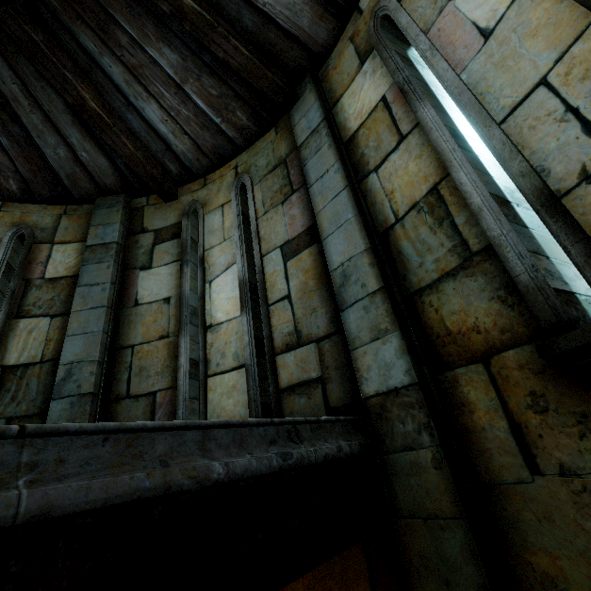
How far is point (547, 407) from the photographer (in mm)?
1527

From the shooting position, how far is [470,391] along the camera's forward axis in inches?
72.3

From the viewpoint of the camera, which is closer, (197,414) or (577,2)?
(577,2)

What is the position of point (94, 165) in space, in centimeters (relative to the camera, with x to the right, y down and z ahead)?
(-301, -195, 451)

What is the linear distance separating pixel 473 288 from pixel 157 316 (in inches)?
143

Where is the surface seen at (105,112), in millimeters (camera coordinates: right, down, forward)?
(-2345, -2253, 3696)

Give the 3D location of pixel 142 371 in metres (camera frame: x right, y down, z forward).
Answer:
(-1.86, 0.93, 3.68)

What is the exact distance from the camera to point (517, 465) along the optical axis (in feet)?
5.25

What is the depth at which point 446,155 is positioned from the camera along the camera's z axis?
2140 millimetres

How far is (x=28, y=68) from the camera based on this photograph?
3384 mm

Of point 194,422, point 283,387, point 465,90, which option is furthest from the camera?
point 283,387

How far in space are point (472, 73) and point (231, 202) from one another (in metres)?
3.21

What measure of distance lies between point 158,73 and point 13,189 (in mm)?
3068

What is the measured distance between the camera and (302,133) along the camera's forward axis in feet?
12.0

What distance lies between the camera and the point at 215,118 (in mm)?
4190

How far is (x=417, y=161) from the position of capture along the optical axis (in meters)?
2.41

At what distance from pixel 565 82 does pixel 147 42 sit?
3944 millimetres

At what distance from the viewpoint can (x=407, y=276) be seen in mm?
2322

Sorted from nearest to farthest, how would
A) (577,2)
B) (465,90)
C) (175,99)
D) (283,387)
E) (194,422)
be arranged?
(194,422) < (577,2) < (465,90) < (283,387) < (175,99)

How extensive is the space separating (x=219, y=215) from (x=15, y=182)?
3.15 metres

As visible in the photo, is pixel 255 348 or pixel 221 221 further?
pixel 221 221

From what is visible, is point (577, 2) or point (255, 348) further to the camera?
point (255, 348)

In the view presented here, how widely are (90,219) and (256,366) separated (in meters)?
3.98
